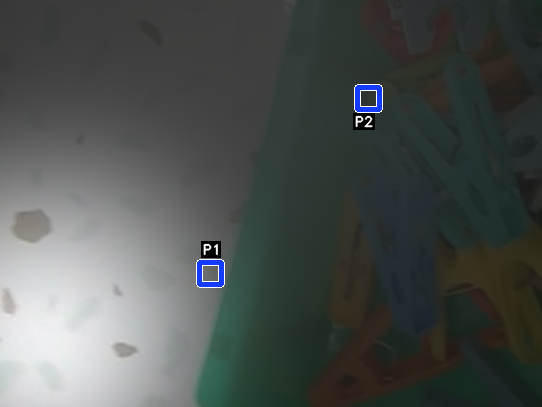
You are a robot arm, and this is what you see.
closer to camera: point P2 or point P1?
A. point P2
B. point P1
A.

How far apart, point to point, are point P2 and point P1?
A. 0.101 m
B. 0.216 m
A.

